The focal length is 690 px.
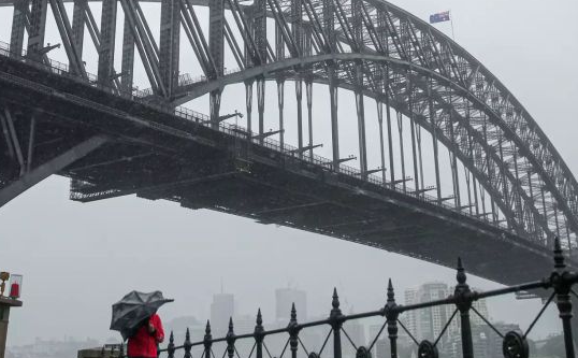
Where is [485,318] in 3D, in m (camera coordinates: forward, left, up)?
(5.24, -1.49, -1.06)

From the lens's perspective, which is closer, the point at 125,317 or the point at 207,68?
the point at 125,317

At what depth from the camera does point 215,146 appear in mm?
39688

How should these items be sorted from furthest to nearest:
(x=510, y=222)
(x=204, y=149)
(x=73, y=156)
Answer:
(x=510, y=222)
(x=204, y=149)
(x=73, y=156)

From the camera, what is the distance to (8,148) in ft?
108

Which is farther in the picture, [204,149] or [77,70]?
[204,149]

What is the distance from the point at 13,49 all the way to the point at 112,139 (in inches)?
247

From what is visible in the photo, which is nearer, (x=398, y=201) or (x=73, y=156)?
(x=73, y=156)

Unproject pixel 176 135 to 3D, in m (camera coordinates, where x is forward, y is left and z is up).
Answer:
(36.98, 6.07, 2.33)

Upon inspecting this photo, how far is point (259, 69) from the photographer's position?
161ft

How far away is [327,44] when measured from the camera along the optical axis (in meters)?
57.5

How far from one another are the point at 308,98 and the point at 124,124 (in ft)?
79.6

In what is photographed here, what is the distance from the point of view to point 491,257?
74526mm

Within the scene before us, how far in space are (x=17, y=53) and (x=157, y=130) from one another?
793 cm

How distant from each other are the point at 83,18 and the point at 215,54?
8494mm

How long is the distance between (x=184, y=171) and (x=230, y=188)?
503 cm

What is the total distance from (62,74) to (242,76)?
17.3 meters

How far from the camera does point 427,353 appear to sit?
5959mm

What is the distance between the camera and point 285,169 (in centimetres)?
4440

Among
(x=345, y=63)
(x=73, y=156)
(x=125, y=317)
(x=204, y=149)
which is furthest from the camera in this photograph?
(x=345, y=63)

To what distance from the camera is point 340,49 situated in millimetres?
61750

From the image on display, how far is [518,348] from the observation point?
4.96m

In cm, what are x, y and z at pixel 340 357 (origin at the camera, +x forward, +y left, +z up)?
(734, -54, -190)
